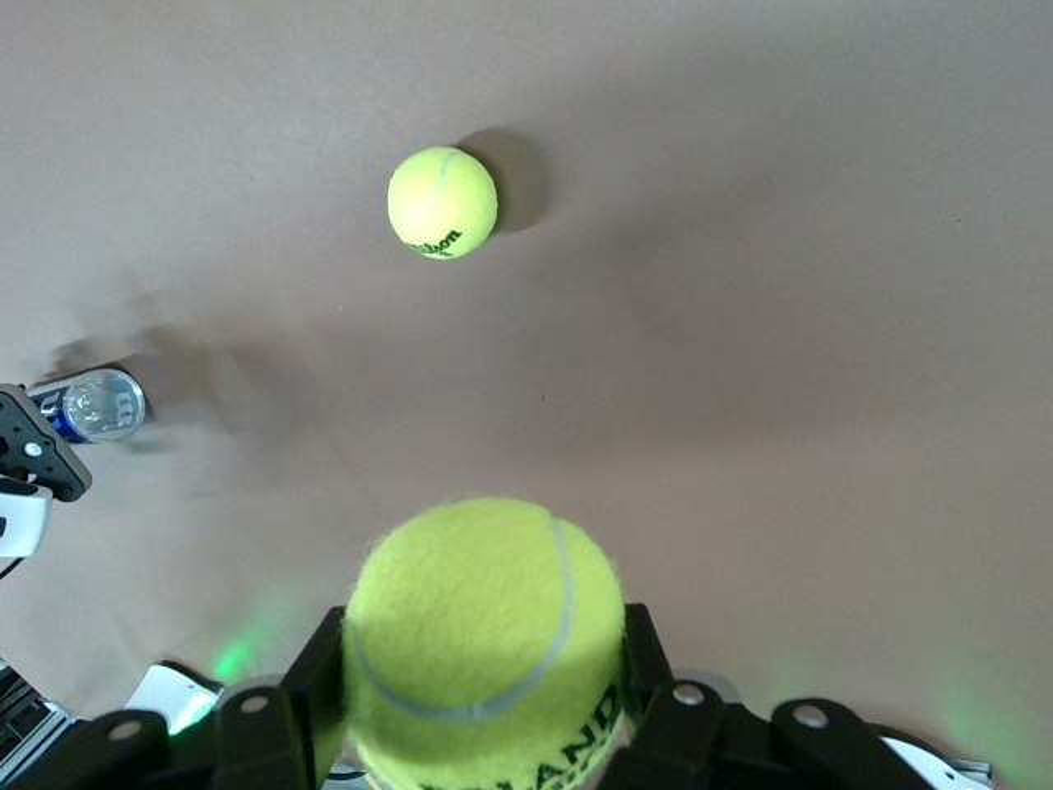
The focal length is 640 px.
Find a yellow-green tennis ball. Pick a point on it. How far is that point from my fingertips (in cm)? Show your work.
Where the fingertips would meet: pixel (488, 629), depth ≈ 16.4 cm
Yellow-green tennis ball: pixel (484, 624), depth ≈ 12.1 cm
Ahead = object depth - fingertip depth = 12.1 - 16.4 = -4.3 cm
Right of the fingertips ≈ 0.2 cm
Down from the fingertips ≈ -1.6 cm
Distance = sqrt(ahead^2 + right^2 + down^2) = sqrt((-4.3)^2 + 0.2^2 + (-1.6)^2) = 4.6 cm
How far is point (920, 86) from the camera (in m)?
0.314
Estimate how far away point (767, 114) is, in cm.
34.3
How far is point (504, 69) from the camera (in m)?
0.378
